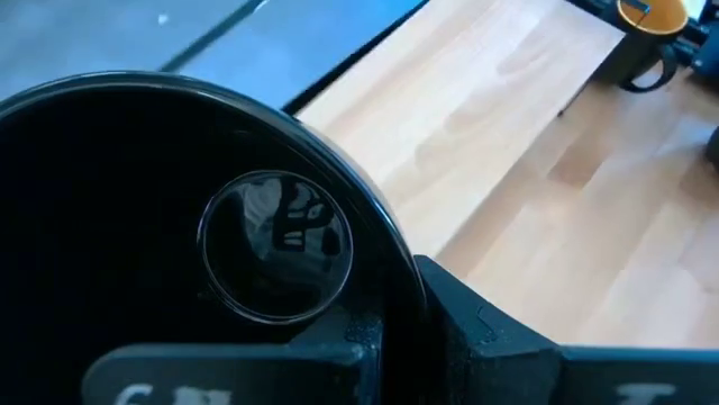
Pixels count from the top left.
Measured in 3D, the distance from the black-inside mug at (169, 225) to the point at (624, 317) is 49.6 cm.
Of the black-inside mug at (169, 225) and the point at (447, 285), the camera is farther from the black-inside mug at (169, 225).
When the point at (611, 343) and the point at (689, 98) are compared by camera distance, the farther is the point at (689, 98).
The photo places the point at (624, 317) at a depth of 42.8 cm.
